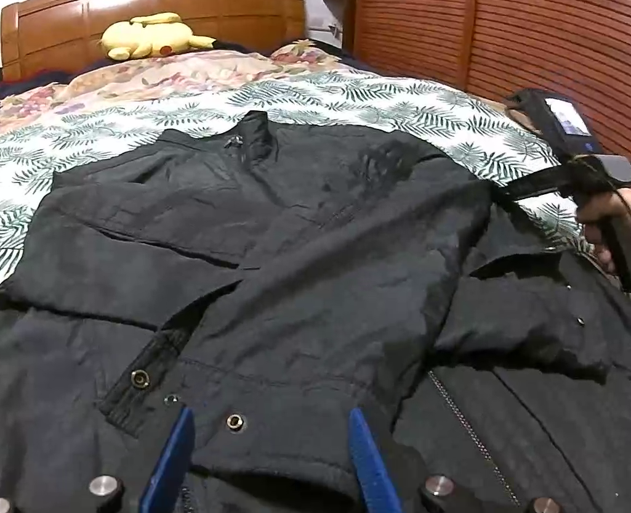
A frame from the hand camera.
Query: How far would I have to move to get from the black jacket at (x=277, y=274) to the sleeve cuff at (x=229, y=423) in a straight line?
Result: ~97 millimetres.
Query: How far would I have to move to get from the point at (x=548, y=259) to the point at (x=377, y=358) in a straight line?
Result: ~206 millimetres.
Query: How far would I have to move to get from the point at (x=130, y=436) to the point at (x=316, y=344) in a straight line?
Result: ~107 millimetres.
Query: How far would I have to move to get from the point at (x=231, y=396) to the point at (x=222, y=393) in a straight line?
Result: ~5 millimetres.
